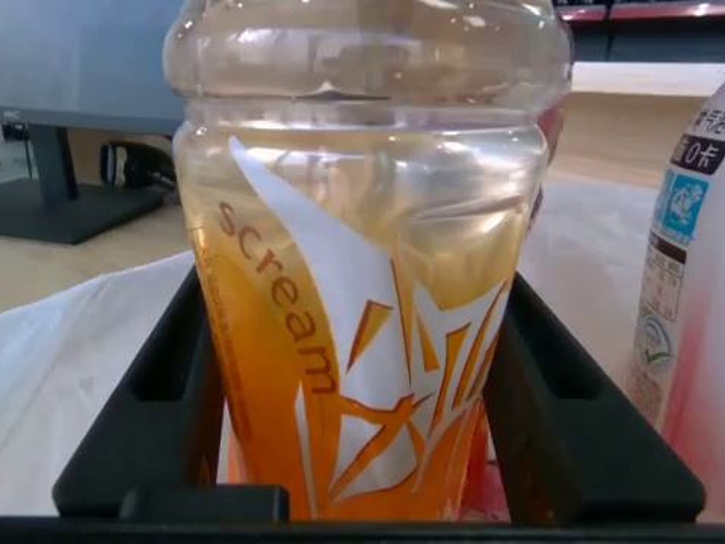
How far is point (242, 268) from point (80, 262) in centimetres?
43.3

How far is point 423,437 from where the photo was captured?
0.296 ft

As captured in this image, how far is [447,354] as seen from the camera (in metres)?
0.09

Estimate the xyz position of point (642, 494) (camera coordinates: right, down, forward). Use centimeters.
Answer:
(3.6, 2.9, 6.8)

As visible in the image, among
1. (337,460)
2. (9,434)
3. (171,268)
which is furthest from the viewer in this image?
(171,268)

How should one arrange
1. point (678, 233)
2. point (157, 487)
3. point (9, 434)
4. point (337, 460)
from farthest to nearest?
point (9, 434)
point (678, 233)
point (337, 460)
point (157, 487)

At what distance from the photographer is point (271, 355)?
82mm

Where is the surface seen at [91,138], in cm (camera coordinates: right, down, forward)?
(-35.8, -17.7, 61.9)

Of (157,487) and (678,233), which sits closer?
(157,487)

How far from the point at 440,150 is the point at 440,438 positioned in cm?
5.2

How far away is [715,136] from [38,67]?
0.58m

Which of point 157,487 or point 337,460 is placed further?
point 337,460

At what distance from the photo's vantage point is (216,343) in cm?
8.8

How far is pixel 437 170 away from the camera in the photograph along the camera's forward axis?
7.3 centimetres

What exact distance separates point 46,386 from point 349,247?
137 mm

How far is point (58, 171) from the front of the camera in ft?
1.75

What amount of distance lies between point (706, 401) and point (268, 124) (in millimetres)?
105

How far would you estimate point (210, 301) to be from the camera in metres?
0.09

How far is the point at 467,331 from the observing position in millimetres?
87

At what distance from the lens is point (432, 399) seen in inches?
3.46

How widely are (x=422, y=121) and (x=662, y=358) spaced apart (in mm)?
83

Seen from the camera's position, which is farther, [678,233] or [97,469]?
[678,233]

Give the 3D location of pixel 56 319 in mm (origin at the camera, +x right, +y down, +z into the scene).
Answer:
(-102, 16, 155)
